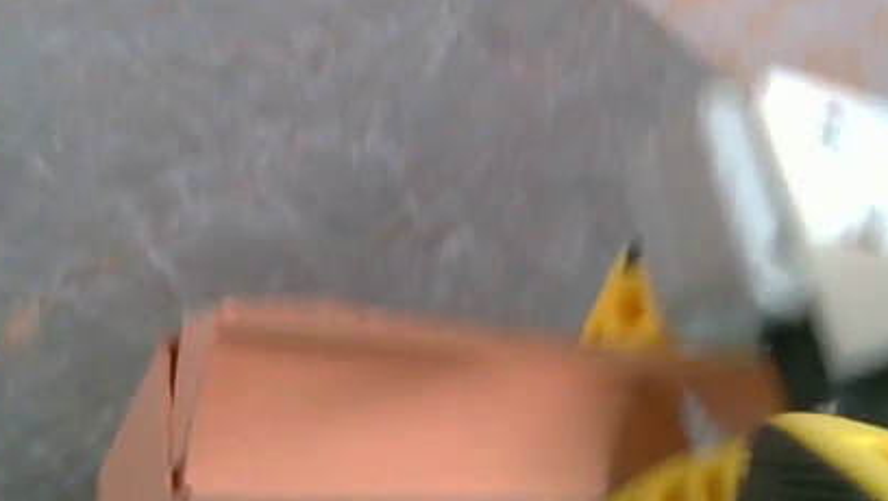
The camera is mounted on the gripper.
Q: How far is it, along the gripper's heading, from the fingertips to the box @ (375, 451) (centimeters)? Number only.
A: 8.3
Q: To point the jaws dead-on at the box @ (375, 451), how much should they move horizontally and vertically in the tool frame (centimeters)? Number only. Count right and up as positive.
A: (0.6, -8.5)
